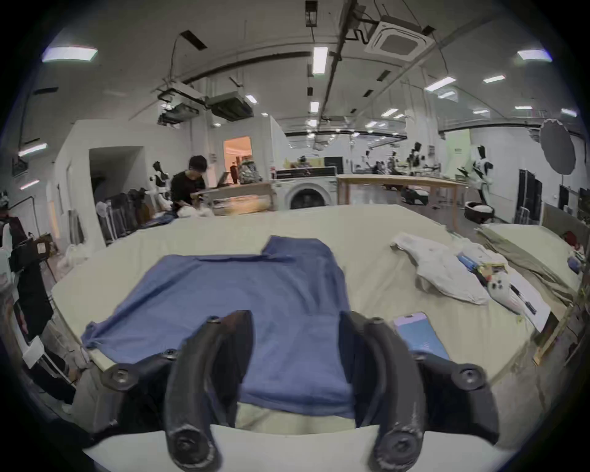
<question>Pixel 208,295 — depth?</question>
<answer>15 in</answer>
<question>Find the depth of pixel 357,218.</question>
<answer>34 in</answer>
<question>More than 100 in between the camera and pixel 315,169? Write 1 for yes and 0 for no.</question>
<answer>0</answer>
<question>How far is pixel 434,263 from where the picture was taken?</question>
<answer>14 in</answer>
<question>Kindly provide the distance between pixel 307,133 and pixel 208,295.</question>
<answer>357 in</answer>
